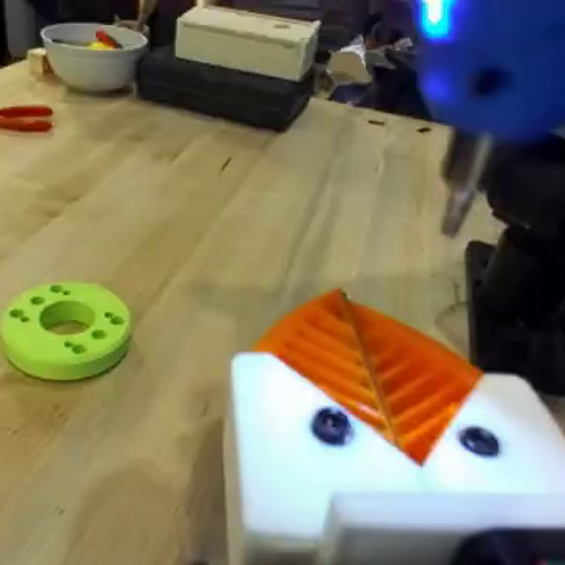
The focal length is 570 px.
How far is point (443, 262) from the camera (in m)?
0.55
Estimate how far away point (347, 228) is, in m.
0.59
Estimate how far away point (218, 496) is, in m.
0.32
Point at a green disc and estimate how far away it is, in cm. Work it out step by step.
Location: (68, 320)
Edges: (0, 331), (129, 331)
Apparent span = 129 − 0 = 129 px
Actual span ≈ 8.5 cm
Distance from the camera = focal length × actual span / apparent span = 570 × 8.5 / 129 = 37.6 cm
